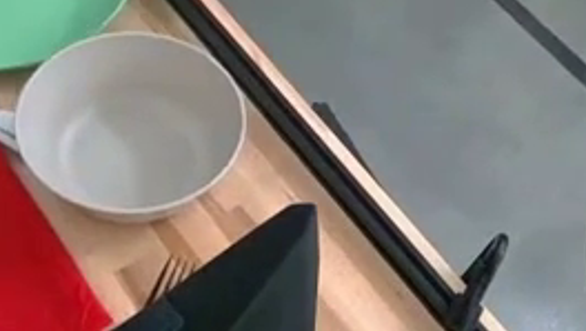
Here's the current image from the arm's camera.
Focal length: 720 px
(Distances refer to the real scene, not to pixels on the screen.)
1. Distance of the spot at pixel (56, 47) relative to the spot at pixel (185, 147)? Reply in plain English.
That's roughly 14.7 centimetres.
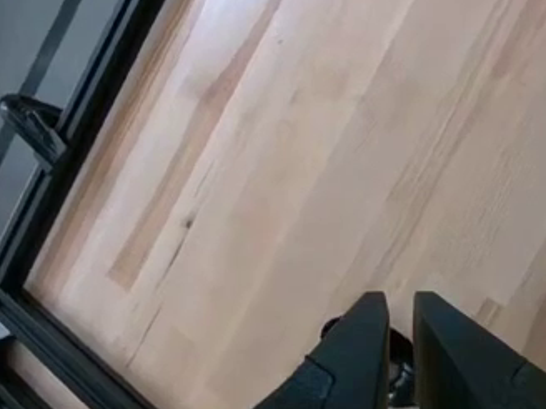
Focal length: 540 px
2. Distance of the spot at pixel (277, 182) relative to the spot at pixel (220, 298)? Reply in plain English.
That's roughly 8.4 centimetres.
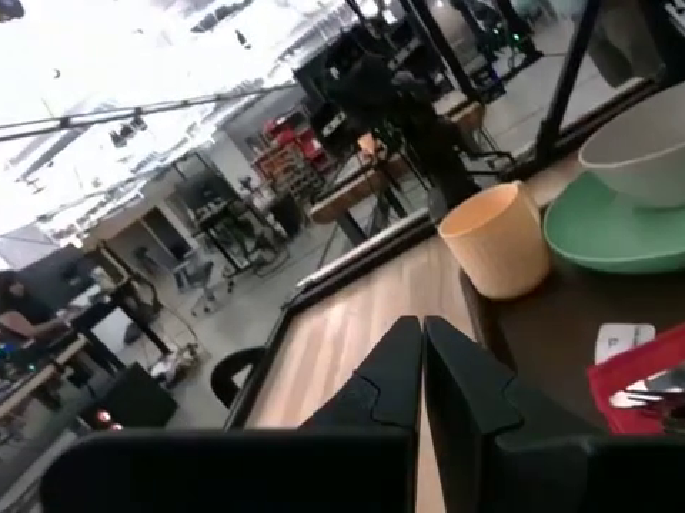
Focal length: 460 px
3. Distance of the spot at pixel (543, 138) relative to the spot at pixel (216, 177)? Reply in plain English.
That's roughly 402.7 centimetres.
